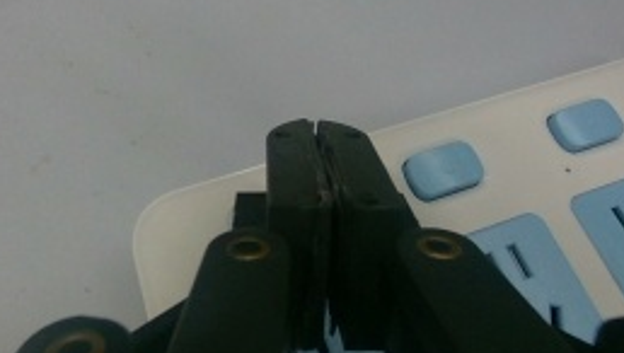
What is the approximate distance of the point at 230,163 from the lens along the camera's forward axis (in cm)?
15.5

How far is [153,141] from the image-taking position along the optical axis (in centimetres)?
15.4

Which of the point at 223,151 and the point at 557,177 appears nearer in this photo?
the point at 557,177

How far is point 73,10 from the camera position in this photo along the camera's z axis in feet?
0.556

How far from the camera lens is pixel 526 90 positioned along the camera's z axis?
0.471ft

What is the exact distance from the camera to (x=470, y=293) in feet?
0.219

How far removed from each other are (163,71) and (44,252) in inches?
2.59

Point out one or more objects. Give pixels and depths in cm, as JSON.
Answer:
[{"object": "power strip", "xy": [530, 197], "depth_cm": 13.0}, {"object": "blue button", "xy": [443, 170], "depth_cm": 12.7}]

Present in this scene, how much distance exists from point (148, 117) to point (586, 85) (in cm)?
12.4

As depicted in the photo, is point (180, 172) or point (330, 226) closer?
point (330, 226)

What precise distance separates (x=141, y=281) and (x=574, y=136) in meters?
0.110

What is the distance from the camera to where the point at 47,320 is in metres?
0.130

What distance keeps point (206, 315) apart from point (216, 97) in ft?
0.364

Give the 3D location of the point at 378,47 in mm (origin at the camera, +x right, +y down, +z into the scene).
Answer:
(23, -45, 180)

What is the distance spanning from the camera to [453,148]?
0.425ft

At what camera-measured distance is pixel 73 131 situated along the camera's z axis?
152 mm

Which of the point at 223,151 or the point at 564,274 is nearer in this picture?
the point at 564,274

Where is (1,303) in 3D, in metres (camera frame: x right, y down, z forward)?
(-0.080, 0.033, 0.130)
